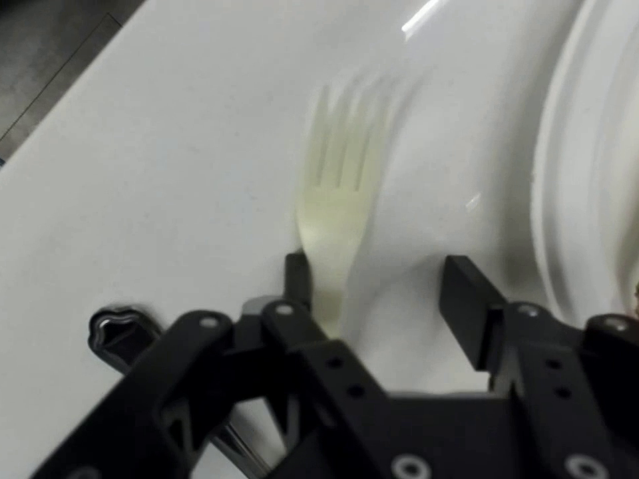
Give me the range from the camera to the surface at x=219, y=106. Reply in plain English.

Along the camera's viewing axis, the surface at x=219, y=106 is 15.0 centimetres out.

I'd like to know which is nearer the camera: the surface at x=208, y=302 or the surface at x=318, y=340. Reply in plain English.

Between the surface at x=208, y=302 and the surface at x=318, y=340, the one more in the foreground is the surface at x=318, y=340.

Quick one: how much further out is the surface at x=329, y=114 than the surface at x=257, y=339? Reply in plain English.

Subtracting the depth of the surface at x=257, y=339 from that of the surface at x=329, y=114 gives 3.5 centimetres.

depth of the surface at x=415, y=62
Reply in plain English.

The surface at x=415, y=62 is at a depth of 15.4 centimetres.

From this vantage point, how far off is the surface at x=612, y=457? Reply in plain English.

The distance between the lens and the surface at x=612, y=457 is 7.5 centimetres.

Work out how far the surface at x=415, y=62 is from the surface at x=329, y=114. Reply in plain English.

A straight line from the surface at x=415, y=62 to the surface at x=329, y=114 would be 3.1 centimetres long.

